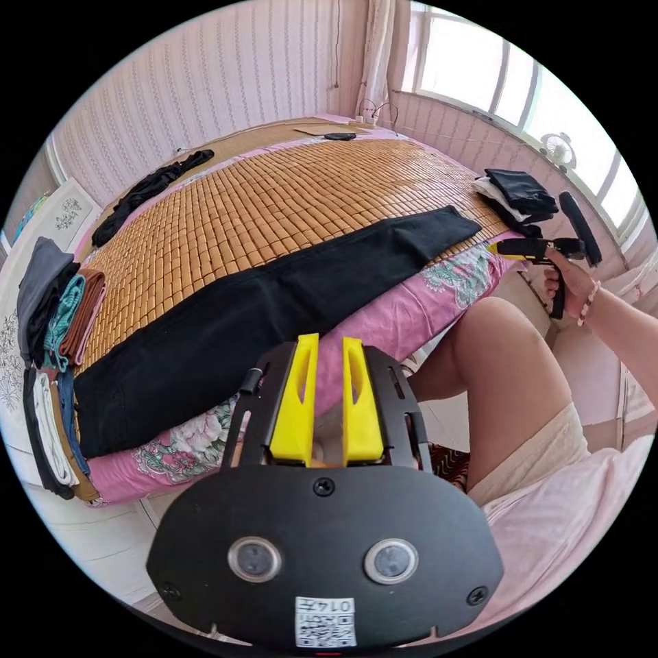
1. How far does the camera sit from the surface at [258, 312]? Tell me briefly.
Around 323 millimeters.
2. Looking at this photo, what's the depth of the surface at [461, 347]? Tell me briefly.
Close to 373 millimeters.
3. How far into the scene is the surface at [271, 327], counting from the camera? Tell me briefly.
314 millimeters or so.
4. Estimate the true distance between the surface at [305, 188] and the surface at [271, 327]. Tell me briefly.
Roughly 505 millimeters in a straight line.
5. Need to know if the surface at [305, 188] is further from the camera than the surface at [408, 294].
Yep
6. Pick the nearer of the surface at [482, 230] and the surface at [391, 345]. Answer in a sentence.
The surface at [391, 345] is in front.
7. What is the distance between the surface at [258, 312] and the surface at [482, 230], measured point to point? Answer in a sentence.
I'd say 734 millimeters.
